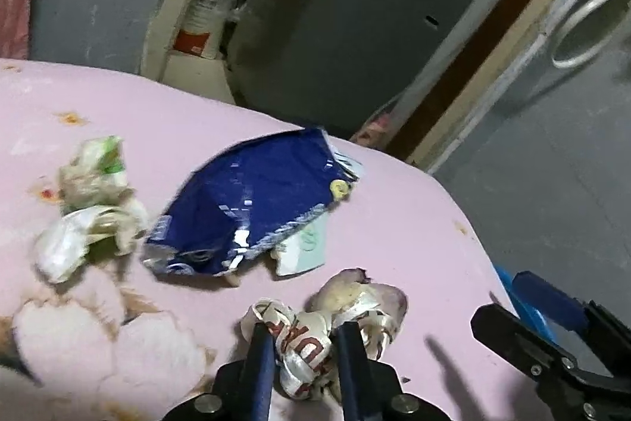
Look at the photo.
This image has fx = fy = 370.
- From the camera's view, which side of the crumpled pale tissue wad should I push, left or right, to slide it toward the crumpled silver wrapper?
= left
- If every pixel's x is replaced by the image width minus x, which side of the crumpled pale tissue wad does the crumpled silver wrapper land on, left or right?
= left
